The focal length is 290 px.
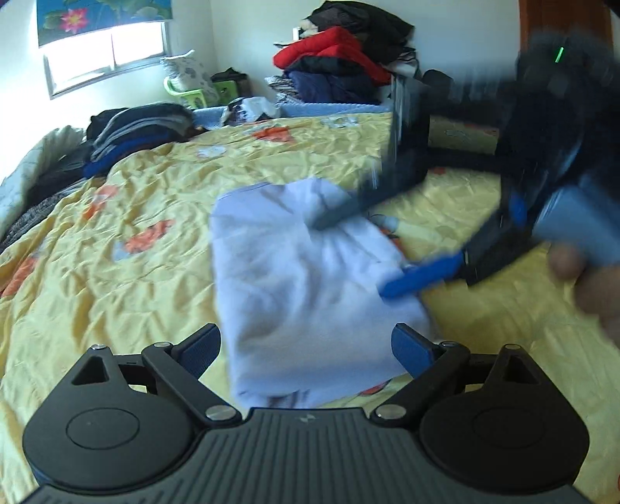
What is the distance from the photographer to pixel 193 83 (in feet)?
5.503

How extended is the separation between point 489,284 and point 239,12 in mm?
2772

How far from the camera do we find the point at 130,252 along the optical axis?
0.963 ft

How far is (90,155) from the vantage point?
57.7cm

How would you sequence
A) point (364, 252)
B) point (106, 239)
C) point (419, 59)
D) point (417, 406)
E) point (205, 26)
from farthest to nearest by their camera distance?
point (205, 26) → point (419, 59) → point (106, 239) → point (364, 252) → point (417, 406)

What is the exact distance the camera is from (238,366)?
0.144 metres

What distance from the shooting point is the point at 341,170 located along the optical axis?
0.411m

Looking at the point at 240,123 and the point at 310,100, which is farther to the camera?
the point at 310,100

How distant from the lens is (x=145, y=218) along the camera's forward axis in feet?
1.169

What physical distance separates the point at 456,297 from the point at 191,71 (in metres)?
2.215

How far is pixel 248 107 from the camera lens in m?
0.763

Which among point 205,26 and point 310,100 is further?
point 205,26

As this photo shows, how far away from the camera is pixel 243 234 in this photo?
272mm

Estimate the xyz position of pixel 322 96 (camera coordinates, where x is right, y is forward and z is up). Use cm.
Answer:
(7.8, 135.6, 84.7)

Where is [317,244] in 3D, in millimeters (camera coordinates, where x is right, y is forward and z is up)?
(9, 249, 12)

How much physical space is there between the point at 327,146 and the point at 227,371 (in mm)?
432

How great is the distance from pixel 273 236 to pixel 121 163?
424 mm
